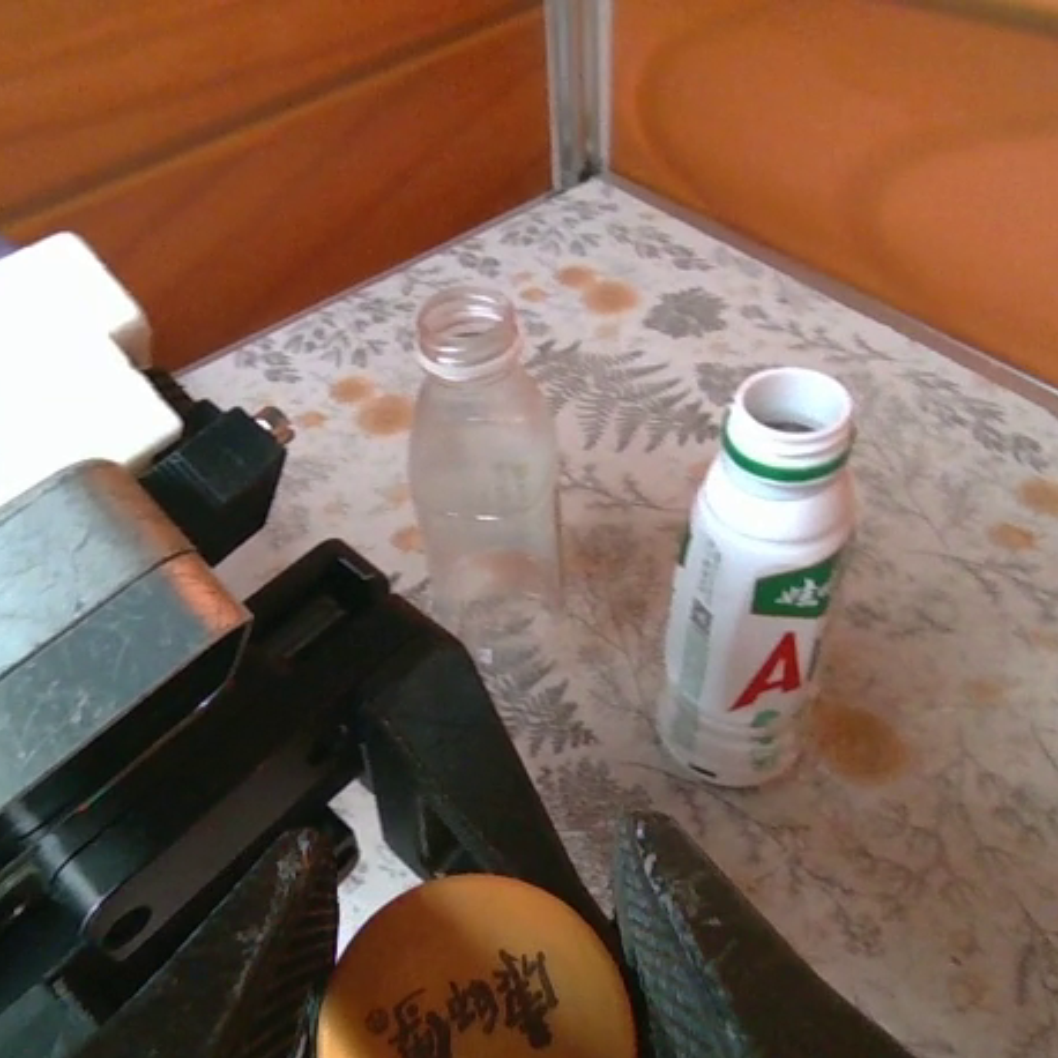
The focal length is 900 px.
Operator: Which image direction, right or left, takes a centred tool away from the white bottle at (758,571)?
[1] right [2] left
Robot: [2]
Operator: Consider two statements: the white bottle at (758,571) is to the right of the gold cap at (477,994), and the white bottle at (758,571) is to the left of the gold cap at (477,994). Which statement holds, the second claim or the first claim?
[1] the second claim [2] the first claim
Robot: [2]
Operator: If the camera moved only as far as the gold cap at (477,994) is away, would it still fall short of the white bottle at (758,571)?
[1] yes [2] no
Robot: [1]
